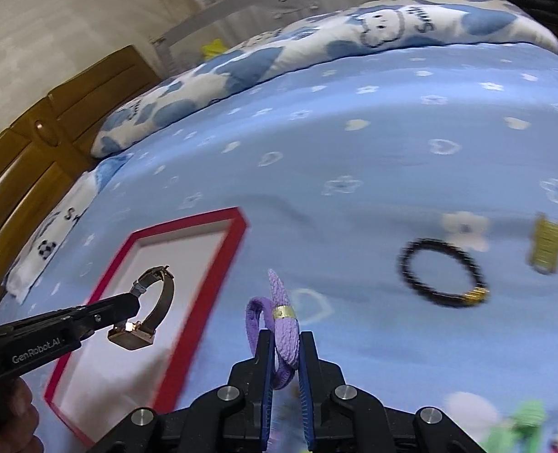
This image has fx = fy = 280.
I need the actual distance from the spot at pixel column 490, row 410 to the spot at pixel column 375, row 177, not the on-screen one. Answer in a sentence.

From the spot at pixel column 490, row 410 to the spot at pixel column 375, row 177 it is 25.0 centimeters.

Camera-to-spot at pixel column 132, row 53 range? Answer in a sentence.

The spot at pixel column 132, row 53 has a depth from the camera of 139.2 centimeters.

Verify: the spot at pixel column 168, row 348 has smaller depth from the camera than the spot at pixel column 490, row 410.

nope

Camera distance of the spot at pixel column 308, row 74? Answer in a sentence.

Relative to the camera, the spot at pixel column 308, row 74 sits at a depth of 74.8 centimeters.

